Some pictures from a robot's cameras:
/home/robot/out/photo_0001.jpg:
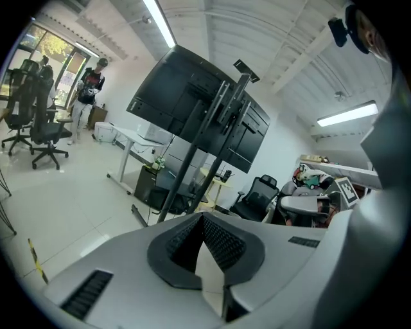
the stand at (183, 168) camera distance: 63 cm
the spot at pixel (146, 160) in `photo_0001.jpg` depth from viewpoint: 226 cm
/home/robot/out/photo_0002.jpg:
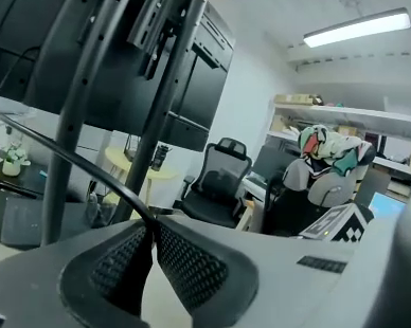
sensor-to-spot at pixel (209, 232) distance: 9 cm
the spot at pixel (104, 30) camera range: 19 cm
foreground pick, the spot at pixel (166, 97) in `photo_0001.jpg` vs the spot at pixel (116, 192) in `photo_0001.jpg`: the spot at pixel (166, 97) in `photo_0001.jpg`
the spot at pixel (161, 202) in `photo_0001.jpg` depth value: 120 cm
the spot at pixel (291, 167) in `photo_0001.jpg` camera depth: 198 cm
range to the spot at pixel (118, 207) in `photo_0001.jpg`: 87 cm
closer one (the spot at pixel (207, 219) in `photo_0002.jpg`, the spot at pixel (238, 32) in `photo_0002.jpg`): the spot at pixel (207, 219) in `photo_0002.jpg`
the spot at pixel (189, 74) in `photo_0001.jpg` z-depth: 58 cm
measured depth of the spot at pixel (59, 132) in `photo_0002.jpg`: 22 cm
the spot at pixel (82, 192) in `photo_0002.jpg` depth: 107 cm
